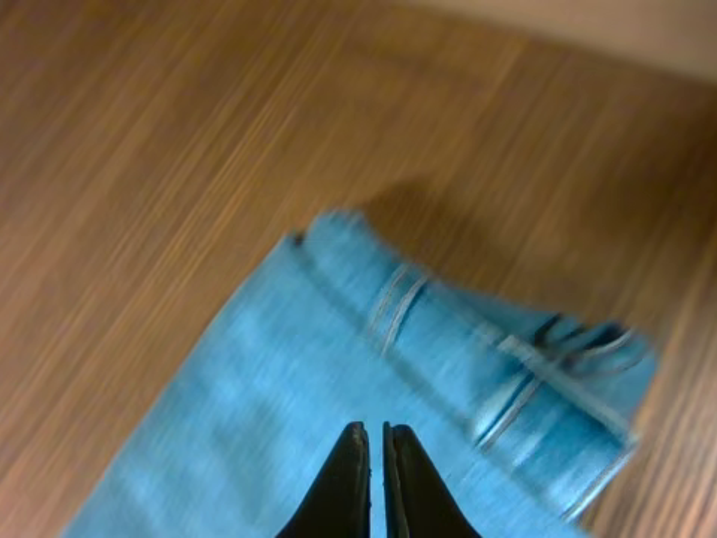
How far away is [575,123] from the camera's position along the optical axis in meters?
0.237

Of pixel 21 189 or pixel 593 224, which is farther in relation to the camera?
pixel 21 189

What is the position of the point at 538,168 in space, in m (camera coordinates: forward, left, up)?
(0.235, -0.090, 0.050)

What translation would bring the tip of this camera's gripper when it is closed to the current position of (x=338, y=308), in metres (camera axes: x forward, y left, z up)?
(0.097, 0.013, 0.019)

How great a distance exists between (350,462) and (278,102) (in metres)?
0.256

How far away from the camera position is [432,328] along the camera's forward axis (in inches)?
7.07

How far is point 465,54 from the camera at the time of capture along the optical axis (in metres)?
0.267

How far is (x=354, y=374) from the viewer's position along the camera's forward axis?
18.5 cm

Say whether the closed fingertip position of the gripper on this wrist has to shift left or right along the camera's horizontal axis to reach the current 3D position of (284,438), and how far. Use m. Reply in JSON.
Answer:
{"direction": "left", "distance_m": 0.034}

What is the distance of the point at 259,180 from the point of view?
0.908 feet

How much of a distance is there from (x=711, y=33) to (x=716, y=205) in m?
0.086

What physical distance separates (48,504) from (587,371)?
0.867 ft

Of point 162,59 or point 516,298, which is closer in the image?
point 516,298

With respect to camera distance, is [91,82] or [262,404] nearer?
[262,404]

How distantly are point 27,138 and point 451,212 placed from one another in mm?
292

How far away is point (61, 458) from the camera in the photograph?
0.256 metres

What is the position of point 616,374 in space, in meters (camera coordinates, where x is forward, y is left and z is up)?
(0.177, -0.098, -0.040)

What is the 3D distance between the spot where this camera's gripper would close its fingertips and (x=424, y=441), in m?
0.082

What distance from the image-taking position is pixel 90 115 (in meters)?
0.328

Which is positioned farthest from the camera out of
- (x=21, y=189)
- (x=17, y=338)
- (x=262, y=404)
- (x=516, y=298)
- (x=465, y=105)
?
(x=21, y=189)

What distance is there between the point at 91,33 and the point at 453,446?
0.370m

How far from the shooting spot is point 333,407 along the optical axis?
0.186 metres

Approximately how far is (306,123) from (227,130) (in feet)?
0.165

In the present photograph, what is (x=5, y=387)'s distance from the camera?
0.279 meters

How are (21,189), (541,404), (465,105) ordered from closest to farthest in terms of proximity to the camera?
(541,404) → (465,105) → (21,189)

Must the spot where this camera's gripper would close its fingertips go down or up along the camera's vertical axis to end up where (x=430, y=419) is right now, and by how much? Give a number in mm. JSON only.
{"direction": "down", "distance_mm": 19}

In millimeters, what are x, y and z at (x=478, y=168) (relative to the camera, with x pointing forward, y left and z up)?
(244, -62, 51)
